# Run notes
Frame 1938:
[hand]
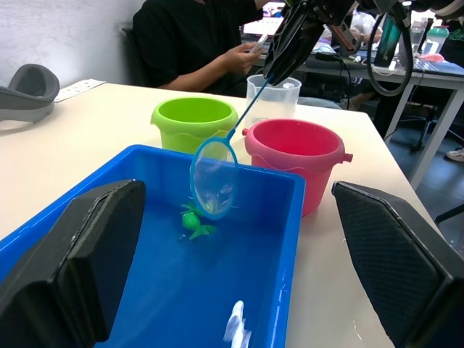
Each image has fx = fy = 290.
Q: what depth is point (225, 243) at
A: ~275mm.
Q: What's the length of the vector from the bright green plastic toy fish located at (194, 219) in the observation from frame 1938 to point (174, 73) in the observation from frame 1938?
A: ~785mm.
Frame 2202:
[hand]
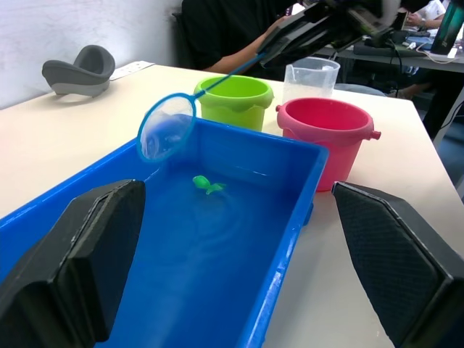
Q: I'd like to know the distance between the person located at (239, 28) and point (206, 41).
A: ~120mm.
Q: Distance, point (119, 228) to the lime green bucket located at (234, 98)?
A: ~281mm.
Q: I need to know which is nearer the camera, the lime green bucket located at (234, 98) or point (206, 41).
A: The lime green bucket located at (234, 98).
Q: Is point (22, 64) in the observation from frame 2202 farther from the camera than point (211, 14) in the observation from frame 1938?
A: No.
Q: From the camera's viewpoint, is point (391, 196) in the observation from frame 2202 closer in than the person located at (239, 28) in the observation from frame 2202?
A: Yes.
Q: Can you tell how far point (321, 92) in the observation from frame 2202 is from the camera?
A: ~370mm.
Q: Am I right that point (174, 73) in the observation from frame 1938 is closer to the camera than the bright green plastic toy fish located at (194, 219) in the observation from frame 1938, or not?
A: No.
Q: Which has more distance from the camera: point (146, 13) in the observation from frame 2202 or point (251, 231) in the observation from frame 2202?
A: Point (146, 13) in the observation from frame 2202.
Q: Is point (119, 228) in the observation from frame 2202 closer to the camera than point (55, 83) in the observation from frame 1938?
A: Yes.
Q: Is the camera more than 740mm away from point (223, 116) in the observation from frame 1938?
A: No.
